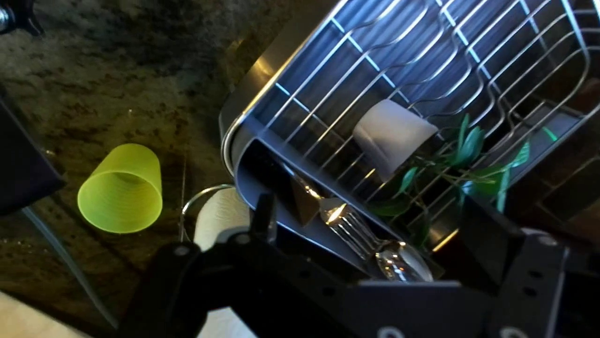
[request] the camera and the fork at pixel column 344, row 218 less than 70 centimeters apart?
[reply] Yes
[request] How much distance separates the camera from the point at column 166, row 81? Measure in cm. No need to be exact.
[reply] 38
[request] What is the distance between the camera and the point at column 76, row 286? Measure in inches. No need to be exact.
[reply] 19
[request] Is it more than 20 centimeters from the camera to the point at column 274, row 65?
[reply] Yes
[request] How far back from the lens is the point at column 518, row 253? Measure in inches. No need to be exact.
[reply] 4
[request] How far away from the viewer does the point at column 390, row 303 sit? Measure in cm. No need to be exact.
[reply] 9
